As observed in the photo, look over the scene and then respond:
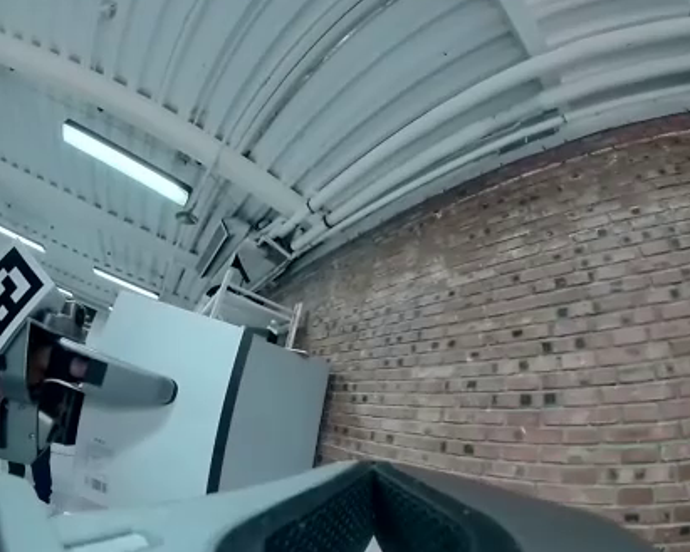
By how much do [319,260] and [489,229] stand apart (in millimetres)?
1464

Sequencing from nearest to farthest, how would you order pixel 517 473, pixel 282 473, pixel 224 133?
pixel 517 473 → pixel 282 473 → pixel 224 133

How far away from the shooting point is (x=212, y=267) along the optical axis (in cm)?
296.1

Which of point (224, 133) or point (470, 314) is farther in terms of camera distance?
point (224, 133)

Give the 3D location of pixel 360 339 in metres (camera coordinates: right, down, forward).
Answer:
(0.082, 0.353, 1.381)

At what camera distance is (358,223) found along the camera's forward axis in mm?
2063

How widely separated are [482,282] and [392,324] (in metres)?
0.493

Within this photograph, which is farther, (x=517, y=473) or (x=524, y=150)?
(x=524, y=150)

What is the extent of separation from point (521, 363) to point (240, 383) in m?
1.120

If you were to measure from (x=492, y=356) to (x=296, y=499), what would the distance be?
0.953 meters

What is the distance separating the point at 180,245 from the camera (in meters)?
3.197

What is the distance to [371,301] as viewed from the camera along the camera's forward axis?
1.469 meters

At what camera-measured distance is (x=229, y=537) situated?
3.8 centimetres

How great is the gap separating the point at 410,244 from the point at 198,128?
1790 mm

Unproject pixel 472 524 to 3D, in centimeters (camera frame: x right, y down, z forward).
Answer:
(3.3, 6.5, 4.2)

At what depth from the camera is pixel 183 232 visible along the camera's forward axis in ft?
9.495

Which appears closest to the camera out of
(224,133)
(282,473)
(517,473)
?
(517,473)

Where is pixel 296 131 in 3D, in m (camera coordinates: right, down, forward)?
(-0.347, -1.019, 1.753)

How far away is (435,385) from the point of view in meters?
0.910

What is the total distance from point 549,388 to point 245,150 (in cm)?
236.3

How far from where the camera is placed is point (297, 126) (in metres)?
1.718

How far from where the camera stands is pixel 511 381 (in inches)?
27.64

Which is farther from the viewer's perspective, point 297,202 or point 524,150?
point 297,202
